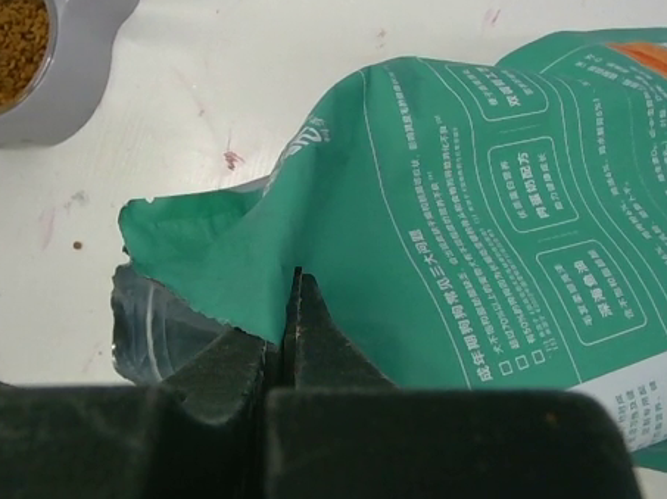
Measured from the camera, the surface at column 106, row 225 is 0.48 m away.
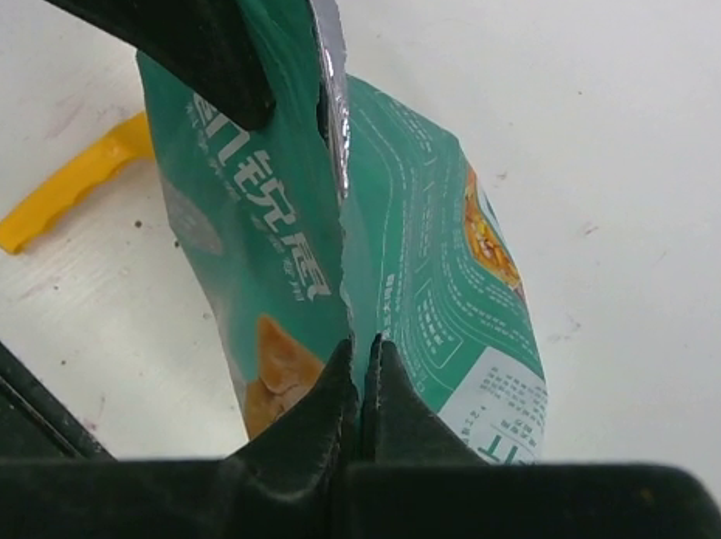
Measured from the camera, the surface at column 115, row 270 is 0.45 m away.
